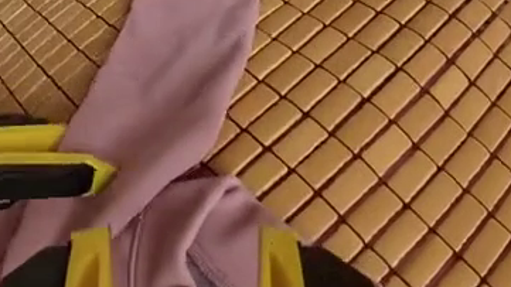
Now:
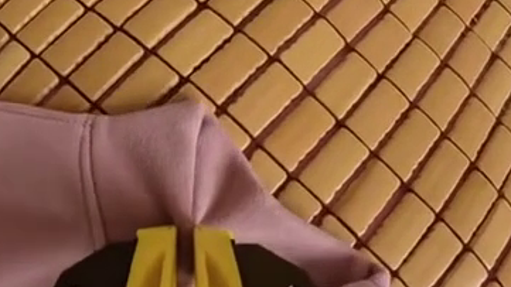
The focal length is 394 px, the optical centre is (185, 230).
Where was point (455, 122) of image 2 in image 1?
[500, 203]
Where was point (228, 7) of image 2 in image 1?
[324, 117]
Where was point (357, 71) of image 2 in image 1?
[421, 165]
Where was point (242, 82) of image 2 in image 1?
[333, 174]
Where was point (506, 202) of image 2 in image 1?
out of view
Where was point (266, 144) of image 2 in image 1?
[349, 220]
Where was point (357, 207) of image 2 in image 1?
[416, 270]
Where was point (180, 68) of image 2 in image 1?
[288, 162]
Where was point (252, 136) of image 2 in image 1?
[339, 214]
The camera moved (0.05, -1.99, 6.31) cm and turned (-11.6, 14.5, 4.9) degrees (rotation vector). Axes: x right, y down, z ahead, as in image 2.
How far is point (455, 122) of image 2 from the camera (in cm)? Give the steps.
In image 1: (500, 203)
Lens distortion: too large to triangulate
Depth ≈ 16.4 cm
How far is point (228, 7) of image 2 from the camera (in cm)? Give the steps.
In image 1: (324, 117)
Lens distortion: too large to triangulate
Depth ≈ 17.4 cm
